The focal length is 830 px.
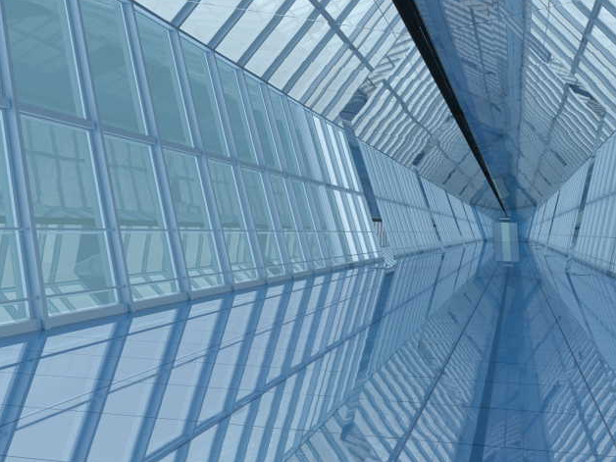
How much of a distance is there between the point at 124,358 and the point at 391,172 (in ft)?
117

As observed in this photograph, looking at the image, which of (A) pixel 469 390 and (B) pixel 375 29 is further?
(B) pixel 375 29

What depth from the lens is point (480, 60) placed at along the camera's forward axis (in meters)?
13.6

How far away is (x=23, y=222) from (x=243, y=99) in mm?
10401

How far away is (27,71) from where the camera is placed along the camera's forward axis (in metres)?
39.5

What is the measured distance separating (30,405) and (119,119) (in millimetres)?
31080

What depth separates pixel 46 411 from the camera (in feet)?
16.9

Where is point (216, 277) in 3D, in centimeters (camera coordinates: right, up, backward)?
(-324, -148, -3124)

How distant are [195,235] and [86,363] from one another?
24771 mm

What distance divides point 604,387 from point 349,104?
16036 millimetres

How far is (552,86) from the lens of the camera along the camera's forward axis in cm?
1765

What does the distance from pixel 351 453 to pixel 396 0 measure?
671 cm

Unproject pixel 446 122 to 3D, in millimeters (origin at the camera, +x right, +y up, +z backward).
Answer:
(3503, 2671, -21283)

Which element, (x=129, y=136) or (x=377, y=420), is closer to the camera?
(x=377, y=420)

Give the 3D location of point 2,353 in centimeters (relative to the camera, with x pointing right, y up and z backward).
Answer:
(-244, -92, -720)

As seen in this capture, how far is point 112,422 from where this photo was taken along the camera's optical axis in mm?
4926

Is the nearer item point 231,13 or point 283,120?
point 231,13

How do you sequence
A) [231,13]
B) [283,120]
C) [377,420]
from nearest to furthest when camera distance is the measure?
[377,420]
[231,13]
[283,120]

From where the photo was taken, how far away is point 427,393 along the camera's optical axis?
600 cm

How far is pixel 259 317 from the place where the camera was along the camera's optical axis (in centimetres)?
1053

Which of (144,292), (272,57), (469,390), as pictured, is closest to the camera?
(469,390)

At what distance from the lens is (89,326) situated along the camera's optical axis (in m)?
9.21

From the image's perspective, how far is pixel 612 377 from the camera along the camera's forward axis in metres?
6.89
